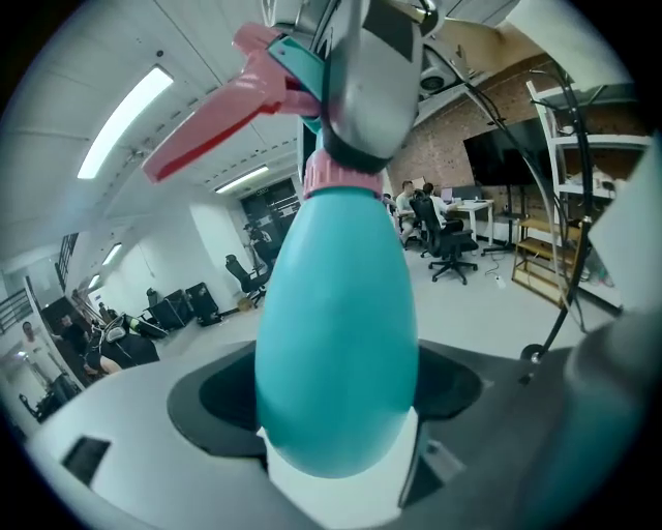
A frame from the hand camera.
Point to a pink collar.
x=341, y=177
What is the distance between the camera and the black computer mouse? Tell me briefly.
I can't answer that: there isn't a black computer mouse in the photo.
